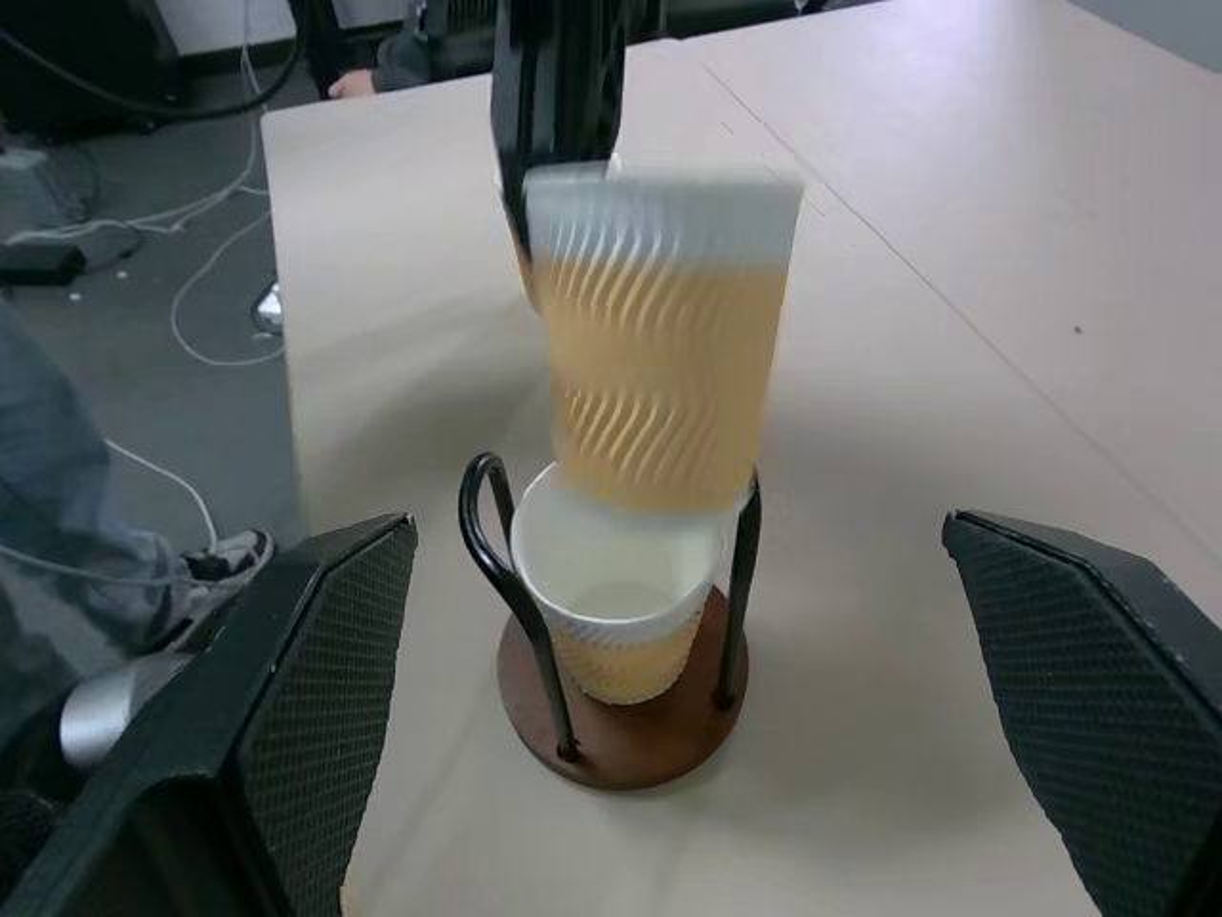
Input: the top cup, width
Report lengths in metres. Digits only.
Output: 0.054
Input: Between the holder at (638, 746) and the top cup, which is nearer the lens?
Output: top cup
